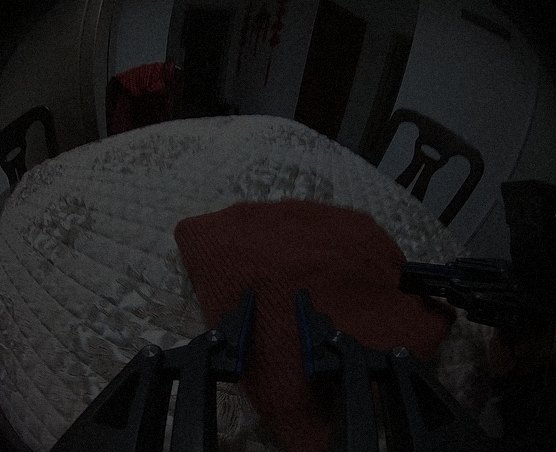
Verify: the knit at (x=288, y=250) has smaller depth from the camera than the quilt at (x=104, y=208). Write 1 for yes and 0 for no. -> 1
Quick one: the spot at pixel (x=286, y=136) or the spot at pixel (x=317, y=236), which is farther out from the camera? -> The spot at pixel (x=286, y=136)
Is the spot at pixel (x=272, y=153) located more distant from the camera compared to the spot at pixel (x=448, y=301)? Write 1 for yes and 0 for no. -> 1
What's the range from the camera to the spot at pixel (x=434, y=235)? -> 284 millimeters
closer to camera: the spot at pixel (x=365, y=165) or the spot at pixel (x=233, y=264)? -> The spot at pixel (x=233, y=264)
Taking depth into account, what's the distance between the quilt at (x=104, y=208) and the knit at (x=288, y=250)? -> 239 millimeters
